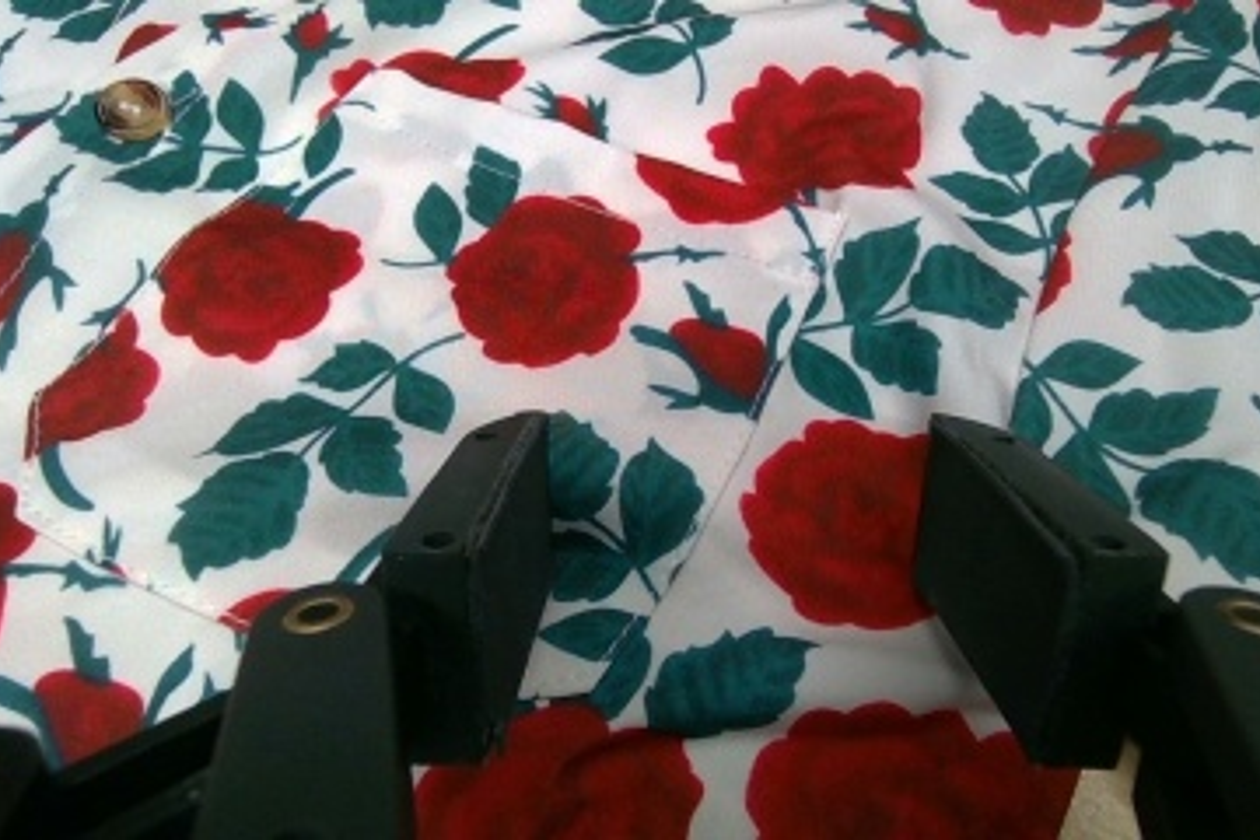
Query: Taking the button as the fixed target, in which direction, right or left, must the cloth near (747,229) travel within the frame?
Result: left
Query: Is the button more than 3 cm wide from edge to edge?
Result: Nope
